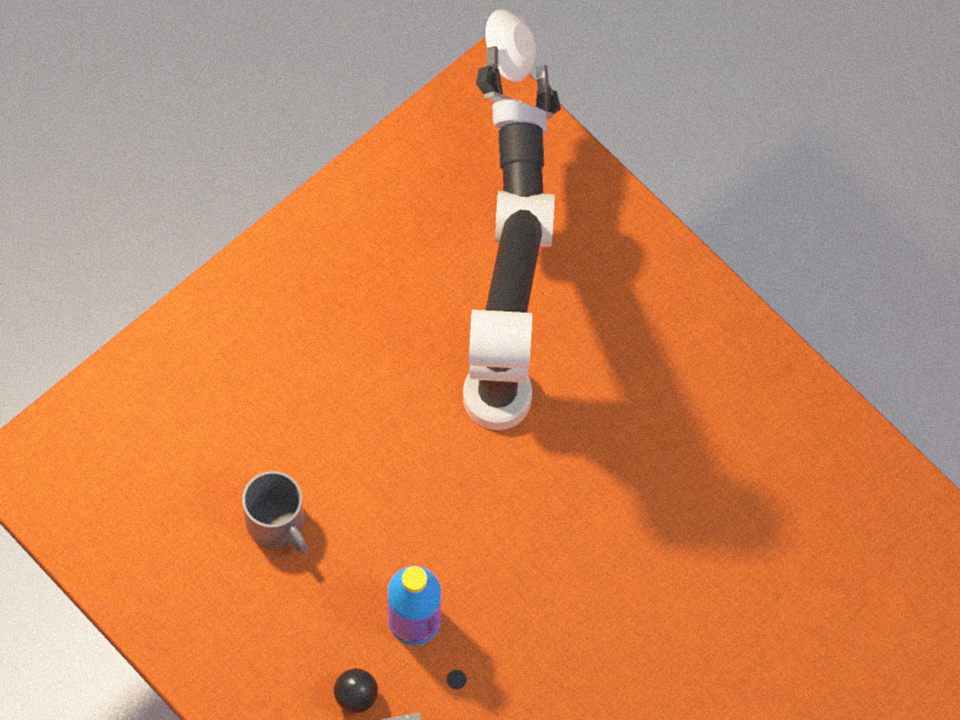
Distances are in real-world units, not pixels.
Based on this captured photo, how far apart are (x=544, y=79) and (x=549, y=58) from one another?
3.878 feet

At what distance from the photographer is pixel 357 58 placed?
576.3 centimetres

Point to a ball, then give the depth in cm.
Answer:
(355, 690), 432.4 cm

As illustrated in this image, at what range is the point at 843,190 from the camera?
568.3 centimetres

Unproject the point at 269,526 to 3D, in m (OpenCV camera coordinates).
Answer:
(-0.268, 0.212, 4.383)

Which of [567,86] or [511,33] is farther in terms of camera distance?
[567,86]

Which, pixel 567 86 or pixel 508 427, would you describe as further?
pixel 567 86

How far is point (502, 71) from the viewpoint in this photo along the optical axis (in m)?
4.55

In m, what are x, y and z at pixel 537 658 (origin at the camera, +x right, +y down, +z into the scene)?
(0.073, 0.381, 4.402)

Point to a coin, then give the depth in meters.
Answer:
[456, 679], 4.388 meters

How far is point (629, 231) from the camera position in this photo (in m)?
4.64

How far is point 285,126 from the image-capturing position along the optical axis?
18.739 ft

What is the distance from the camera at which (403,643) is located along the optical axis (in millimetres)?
4407

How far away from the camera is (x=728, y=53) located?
227.50 inches

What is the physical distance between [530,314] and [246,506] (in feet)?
1.58

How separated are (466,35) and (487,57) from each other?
50.08 inches

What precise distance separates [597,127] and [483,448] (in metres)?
1.32

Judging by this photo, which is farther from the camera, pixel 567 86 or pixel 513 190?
pixel 567 86

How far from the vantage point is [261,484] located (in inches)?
174.70
